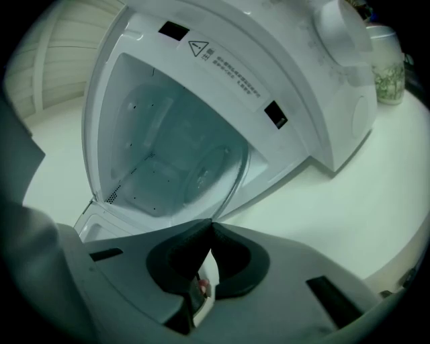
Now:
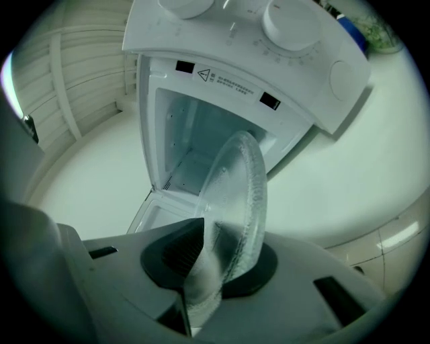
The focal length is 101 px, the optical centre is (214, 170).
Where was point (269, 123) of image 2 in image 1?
[265, 144]
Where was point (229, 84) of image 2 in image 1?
[230, 72]
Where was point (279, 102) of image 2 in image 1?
[285, 120]
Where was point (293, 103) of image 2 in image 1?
[299, 126]
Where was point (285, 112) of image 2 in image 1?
[288, 134]
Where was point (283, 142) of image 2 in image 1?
[272, 171]
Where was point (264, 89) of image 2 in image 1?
[274, 97]
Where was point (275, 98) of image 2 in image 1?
[283, 113]
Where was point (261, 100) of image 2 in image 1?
[265, 110]
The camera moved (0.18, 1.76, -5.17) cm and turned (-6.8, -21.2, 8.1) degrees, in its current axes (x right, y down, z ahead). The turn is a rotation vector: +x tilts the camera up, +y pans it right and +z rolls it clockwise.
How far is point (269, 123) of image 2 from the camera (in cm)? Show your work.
In image 1: (265, 144)
Lens distortion: too large to triangulate
Depth by eye ≈ 11.3 cm
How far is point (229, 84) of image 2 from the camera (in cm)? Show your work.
In image 1: (230, 72)
Lens distortion: too large to triangulate
Depth by eye ≈ 9.2 cm
